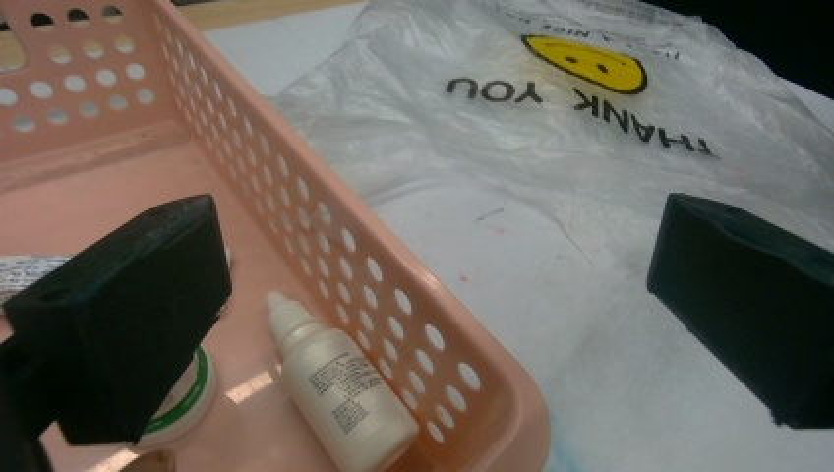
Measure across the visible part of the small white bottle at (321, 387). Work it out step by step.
Physical span ≈ 3.0 cm
Edge pixels: (296, 406), (364, 356)
Span in the image = √((364 - 296)² + (406 - 356)²) = 84 px
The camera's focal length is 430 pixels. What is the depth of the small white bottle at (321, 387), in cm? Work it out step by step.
Depth = focal length · physical span / span in the image = 430 · 3.0 / 84 = 15.4 cm
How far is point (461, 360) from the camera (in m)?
0.122
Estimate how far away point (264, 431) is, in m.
0.166
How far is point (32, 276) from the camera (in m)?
0.174
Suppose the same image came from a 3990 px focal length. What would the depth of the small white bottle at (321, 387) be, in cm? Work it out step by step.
Depth = focal length · physical span / span in the image = 3990 · 3.0 / 84 = 142.5 cm
